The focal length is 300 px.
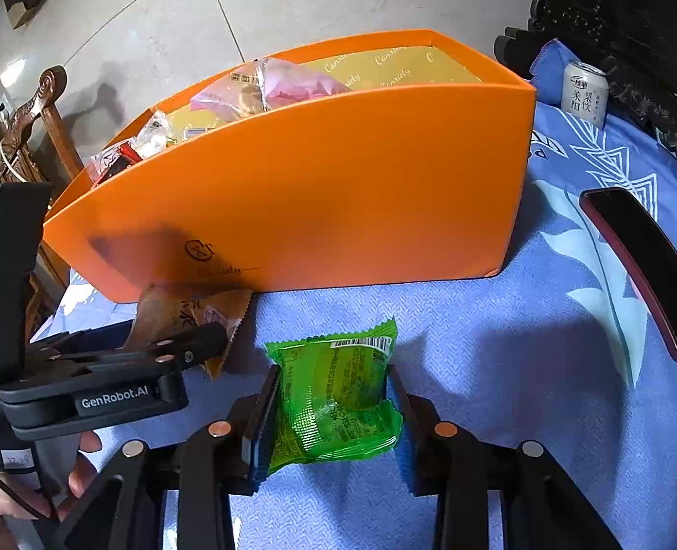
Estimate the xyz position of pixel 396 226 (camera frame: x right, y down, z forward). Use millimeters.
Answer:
(28, -23, 140)

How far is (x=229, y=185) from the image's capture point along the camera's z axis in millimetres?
125

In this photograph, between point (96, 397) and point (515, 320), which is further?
point (515, 320)

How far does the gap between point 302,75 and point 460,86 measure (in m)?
0.099

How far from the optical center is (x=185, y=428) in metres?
0.151

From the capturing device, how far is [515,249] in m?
0.172

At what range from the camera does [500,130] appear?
0.308 feet

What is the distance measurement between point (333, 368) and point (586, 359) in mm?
136

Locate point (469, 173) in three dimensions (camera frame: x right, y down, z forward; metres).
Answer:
(0.055, -0.043, 0.112)

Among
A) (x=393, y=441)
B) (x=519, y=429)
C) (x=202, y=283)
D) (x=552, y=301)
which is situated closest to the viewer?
(x=393, y=441)

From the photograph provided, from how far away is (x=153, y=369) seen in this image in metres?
0.098

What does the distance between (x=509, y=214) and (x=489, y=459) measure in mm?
110

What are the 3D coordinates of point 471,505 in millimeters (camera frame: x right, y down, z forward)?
(29, 48, 45)

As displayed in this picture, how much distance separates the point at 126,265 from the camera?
0.181 meters

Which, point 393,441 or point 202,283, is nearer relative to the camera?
point 393,441

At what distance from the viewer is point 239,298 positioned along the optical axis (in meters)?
0.188

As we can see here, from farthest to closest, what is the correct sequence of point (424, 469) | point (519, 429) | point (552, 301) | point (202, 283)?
point (202, 283) → point (552, 301) → point (519, 429) → point (424, 469)

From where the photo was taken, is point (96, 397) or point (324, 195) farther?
point (324, 195)

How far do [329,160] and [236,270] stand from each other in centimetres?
9.7

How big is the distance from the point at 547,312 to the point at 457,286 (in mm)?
59

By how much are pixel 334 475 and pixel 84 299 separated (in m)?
0.350

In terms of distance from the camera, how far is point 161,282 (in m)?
0.196

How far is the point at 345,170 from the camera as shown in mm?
117
